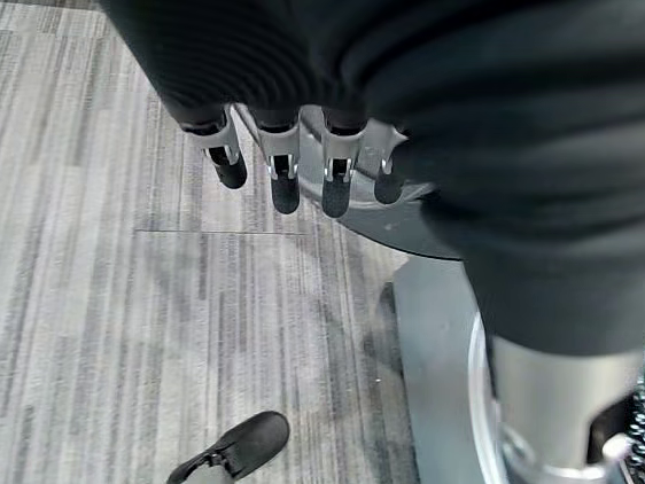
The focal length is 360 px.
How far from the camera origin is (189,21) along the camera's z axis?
0.07 m

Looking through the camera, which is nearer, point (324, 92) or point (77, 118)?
point (324, 92)

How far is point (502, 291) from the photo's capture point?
7.0cm

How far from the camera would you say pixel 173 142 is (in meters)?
0.68

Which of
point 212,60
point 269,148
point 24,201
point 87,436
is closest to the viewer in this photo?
point 212,60

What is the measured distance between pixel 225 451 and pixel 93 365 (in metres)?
0.23

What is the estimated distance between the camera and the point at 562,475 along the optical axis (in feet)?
0.26

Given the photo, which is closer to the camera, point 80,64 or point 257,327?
point 257,327

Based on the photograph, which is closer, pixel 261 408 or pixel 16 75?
pixel 261 408

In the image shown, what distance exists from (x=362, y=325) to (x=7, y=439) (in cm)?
52.7

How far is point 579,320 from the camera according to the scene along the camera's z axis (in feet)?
0.21

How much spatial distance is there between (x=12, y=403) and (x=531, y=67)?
67.3 cm

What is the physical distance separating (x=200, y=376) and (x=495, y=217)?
0.56 metres

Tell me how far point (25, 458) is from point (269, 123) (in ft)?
1.96

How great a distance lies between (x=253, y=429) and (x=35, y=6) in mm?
926

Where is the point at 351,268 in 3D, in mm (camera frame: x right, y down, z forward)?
(53, 50, 652)

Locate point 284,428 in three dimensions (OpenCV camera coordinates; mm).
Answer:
(-58, 282, 529)

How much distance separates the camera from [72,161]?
633 mm

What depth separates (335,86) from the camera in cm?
7.8

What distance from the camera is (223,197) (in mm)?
657

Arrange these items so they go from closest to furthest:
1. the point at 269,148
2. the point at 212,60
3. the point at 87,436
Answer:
the point at 212,60
the point at 269,148
the point at 87,436

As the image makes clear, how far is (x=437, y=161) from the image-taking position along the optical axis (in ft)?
0.22

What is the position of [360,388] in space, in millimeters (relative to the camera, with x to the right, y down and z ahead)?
(63, 239, 575)
